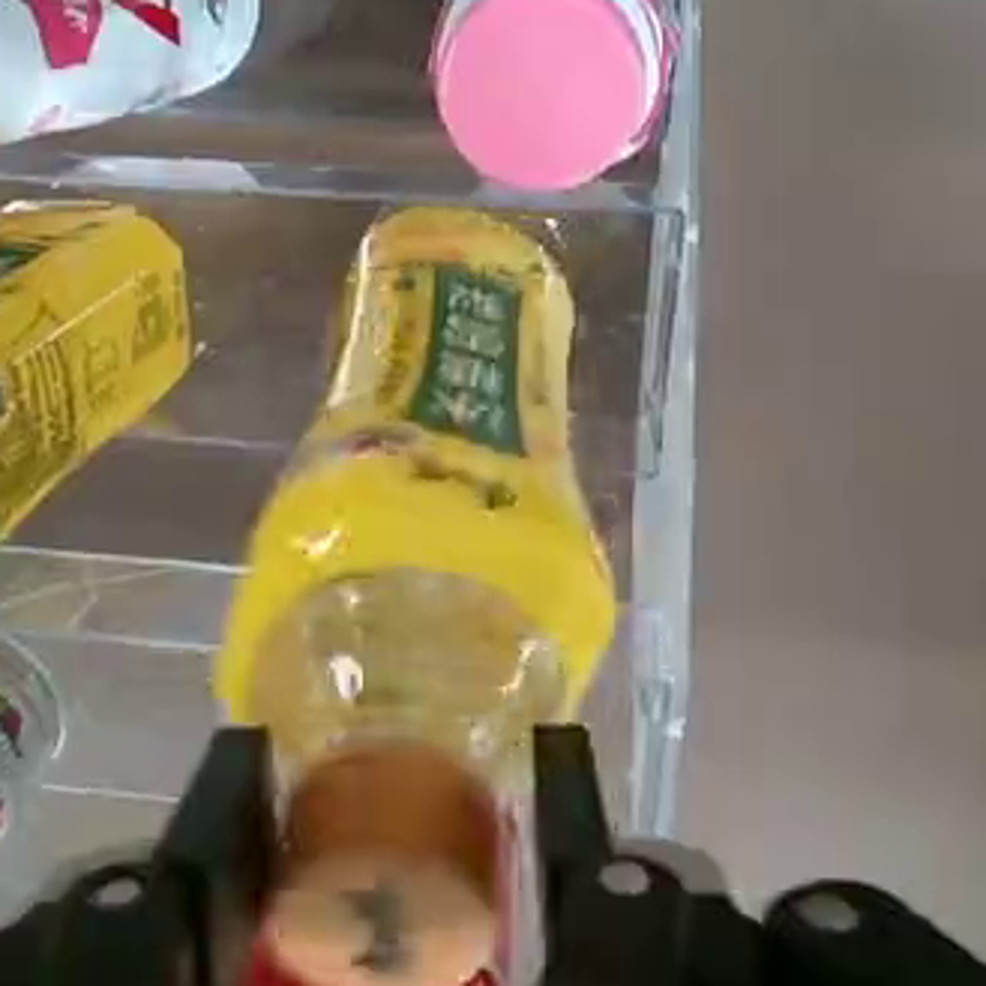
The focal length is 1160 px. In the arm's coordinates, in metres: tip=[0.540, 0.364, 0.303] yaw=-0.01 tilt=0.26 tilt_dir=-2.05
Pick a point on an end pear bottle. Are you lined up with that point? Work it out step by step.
End pear bottle: pixel (427, 513)
Going straight down, the gripper lands at: (410, 774)
Gap right in the image ≈ -0.002 m
Gap up in the image ≈ 0.024 m
Image right, in the arm's axes = (cos(yaw), sin(yaw)) = (cos(-0.01), sin(-0.01)) = (1.000, -0.010)
Image up, in the arm's axes = (-sin(yaw), cos(yaw)) = (0.010, 1.000)
Move = gap right * image right + gap up * image up = -0.002 * (1.000, -0.010) + 0.024 * (0.010, 1.000) = (-0.002, 0.024) m
Target = tip + move = (0.540, 0.364) + (-0.002, 0.024) = (0.538, 0.388) m
Length of the move = sqrt((-0.002)^2 + 0.024^2) = 0.024 m
Lined up (within 0.02 m)? 0.024 >= 0.02, so no
